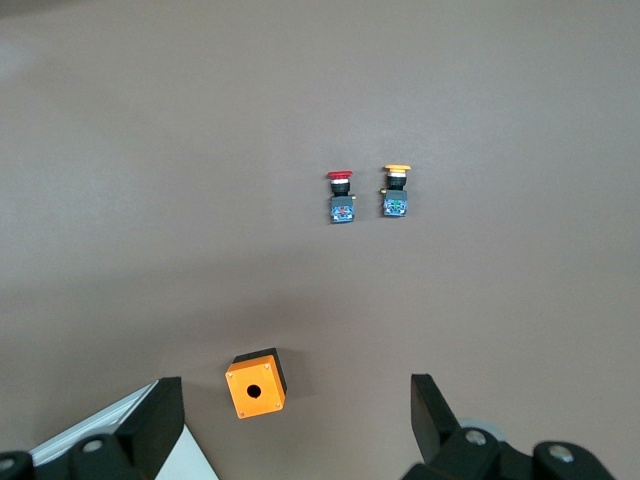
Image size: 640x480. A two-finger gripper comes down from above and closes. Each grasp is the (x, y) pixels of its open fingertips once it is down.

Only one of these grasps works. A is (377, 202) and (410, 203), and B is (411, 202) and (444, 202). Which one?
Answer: A

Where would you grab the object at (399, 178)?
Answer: [[374, 189], [411, 192]]

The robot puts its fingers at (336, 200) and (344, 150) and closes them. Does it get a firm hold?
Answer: No

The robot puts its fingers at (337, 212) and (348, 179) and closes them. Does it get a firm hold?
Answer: No

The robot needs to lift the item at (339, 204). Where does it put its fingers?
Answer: [[325, 197], [360, 194]]

